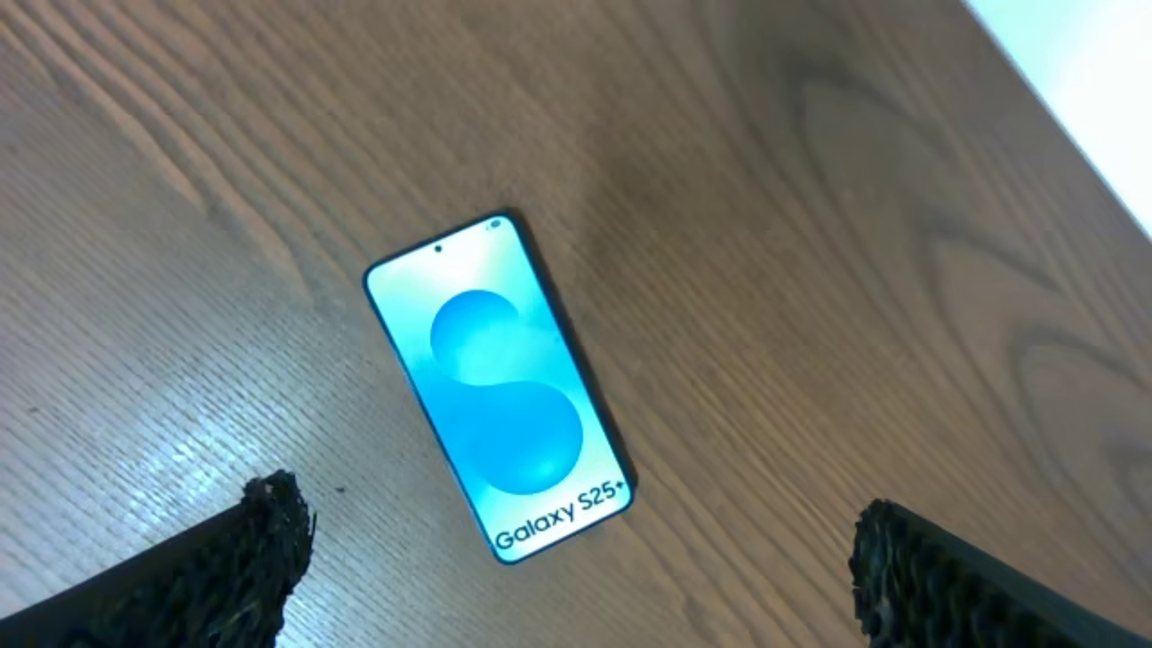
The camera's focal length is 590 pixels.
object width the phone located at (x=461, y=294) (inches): 3
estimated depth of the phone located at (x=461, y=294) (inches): 11
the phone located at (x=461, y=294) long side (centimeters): 16
